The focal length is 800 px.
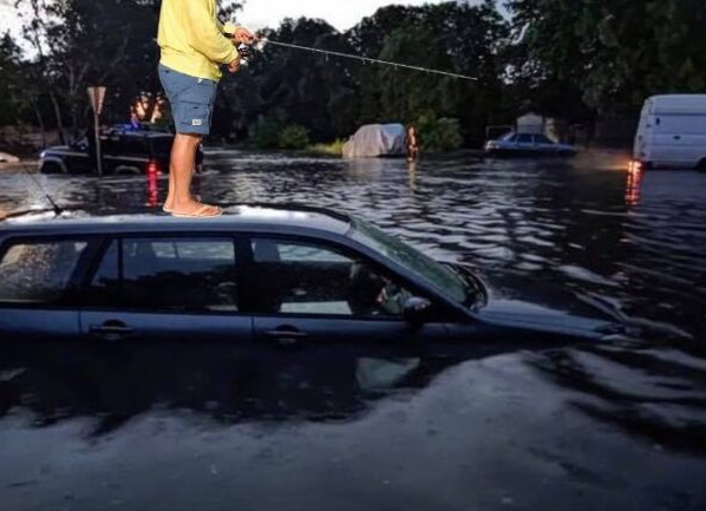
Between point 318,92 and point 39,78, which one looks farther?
point 318,92

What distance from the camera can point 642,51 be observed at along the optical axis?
1527 inches

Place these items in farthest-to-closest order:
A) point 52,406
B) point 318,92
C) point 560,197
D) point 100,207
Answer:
point 318,92
point 560,197
point 100,207
point 52,406

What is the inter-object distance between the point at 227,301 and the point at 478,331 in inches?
60.5

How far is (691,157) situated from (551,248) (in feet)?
61.3

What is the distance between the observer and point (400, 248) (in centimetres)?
530

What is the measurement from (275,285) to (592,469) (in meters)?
2.06

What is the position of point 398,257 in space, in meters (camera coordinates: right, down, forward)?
(0.28, 0.01, 5.00)

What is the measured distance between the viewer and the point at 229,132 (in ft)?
260

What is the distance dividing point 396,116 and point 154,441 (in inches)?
2243

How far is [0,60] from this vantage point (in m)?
49.9

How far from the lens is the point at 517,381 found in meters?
4.70

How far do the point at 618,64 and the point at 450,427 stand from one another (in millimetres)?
38523

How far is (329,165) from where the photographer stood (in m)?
35.0

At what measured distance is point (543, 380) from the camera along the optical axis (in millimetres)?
4756

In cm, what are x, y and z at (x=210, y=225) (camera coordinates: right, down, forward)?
(-86, -18, 480)

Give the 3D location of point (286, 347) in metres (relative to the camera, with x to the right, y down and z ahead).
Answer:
(-0.40, 0.56, 4.79)

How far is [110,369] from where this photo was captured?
4.74 metres

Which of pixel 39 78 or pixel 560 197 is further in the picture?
pixel 39 78

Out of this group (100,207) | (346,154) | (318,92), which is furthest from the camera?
(318,92)

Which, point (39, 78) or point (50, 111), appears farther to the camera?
point (50, 111)

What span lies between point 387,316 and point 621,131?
153 ft

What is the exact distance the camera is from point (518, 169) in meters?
29.8
